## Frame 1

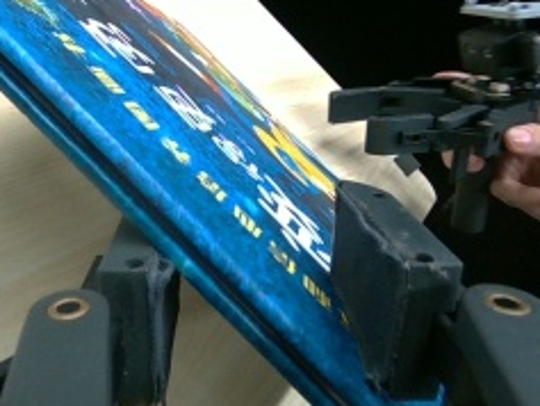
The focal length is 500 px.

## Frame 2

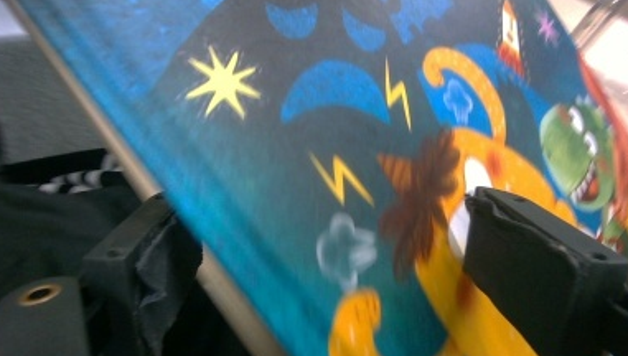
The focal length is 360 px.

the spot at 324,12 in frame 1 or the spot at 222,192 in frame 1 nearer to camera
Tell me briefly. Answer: The spot at 222,192 in frame 1 is closest.
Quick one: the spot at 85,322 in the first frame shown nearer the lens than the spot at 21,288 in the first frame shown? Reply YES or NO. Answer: YES
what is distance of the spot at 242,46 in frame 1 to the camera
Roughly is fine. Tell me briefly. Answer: Its depth is about 421 millimeters.
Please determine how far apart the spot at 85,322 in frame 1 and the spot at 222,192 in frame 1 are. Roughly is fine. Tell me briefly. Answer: My estimate is 49 millimeters.
